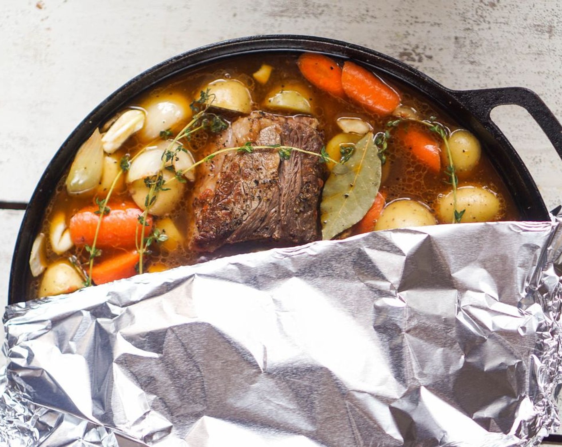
The black pot rim at (260, 46) sits 0.482 m from the camera.
The estimated distance from the black pot rim at (260, 46) to the thick cut carrot at (109, 226) is 0.137 m.
By my estimate, the baby potato at (470, 204) is 0.491 m from the camera.
The depth of the white onion wedge at (155, 162) is 0.485 m.
In camera coordinates, the thick cut carrot at (109, 226) has a depth of 0.484 m.
From where the picture was taken, pixel (364, 30) is about 0.523 m away.
